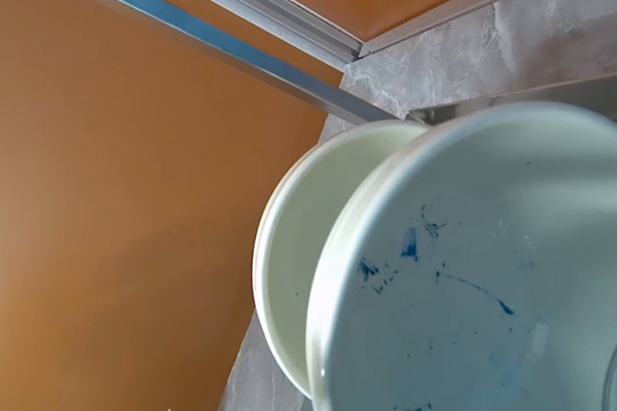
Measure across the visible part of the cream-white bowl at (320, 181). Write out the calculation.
Physical size ≈ 8.7 cm
Edges: (268, 344), (365, 124)
Size in pixels = √((365 - 268)² + (344 - 124)²) = 240 px
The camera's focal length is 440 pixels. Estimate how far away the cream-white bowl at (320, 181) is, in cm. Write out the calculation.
Distance from the camera = focal length · physical size / size in pixels = 440 · 8.7 / 240 = 15.9 cm
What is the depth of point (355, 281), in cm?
9.8
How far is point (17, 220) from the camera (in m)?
0.57
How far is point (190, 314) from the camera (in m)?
0.65
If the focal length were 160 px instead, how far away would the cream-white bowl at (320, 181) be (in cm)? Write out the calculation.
Distance from the camera = focal length · physical size / size in pixels = 160 · 8.7 / 240 = 5.8 cm
